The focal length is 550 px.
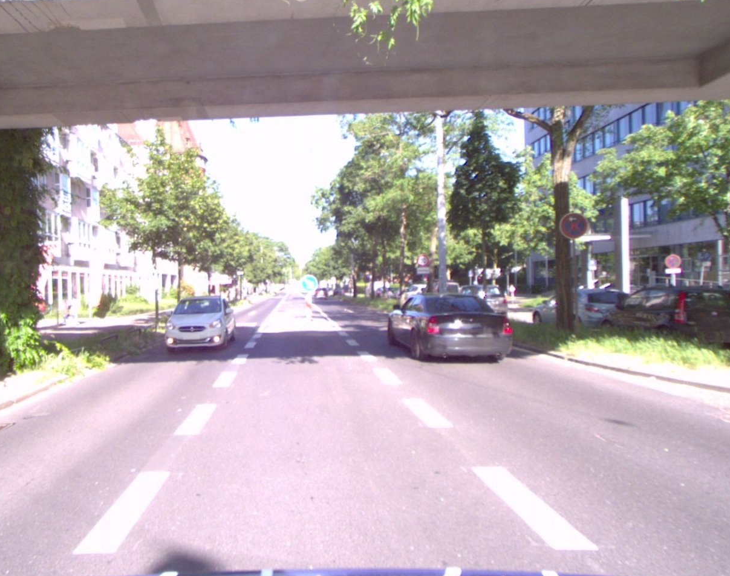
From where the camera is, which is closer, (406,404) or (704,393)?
(406,404)

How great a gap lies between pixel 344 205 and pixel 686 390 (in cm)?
3159

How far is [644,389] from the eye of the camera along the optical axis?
390 inches

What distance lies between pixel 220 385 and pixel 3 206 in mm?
5185

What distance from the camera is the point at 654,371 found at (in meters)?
10.9

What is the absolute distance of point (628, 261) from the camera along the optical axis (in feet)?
149

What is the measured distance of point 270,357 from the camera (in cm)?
1333

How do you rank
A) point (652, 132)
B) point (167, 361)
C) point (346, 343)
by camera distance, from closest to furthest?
point (167, 361)
point (346, 343)
point (652, 132)

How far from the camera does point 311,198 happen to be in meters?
59.6

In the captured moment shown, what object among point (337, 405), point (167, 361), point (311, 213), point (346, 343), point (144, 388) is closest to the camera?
point (337, 405)

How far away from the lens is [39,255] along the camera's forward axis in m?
9.70

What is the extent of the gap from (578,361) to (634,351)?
3.46 ft

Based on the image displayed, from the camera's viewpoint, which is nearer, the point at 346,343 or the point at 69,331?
the point at 346,343

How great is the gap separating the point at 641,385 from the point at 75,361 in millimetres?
11033

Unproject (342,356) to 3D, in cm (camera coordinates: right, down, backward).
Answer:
(-70, 166, -1333)

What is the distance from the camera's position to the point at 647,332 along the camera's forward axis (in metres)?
14.3

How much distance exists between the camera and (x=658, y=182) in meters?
28.3

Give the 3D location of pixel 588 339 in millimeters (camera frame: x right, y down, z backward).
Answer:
(4705, 1150, -13222)

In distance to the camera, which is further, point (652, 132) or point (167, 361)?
point (652, 132)

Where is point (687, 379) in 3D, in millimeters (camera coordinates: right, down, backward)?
(5276, 1562, -10482)

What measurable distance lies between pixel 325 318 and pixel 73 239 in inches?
768

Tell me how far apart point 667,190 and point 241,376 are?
89.5 ft

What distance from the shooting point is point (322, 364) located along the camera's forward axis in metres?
12.0
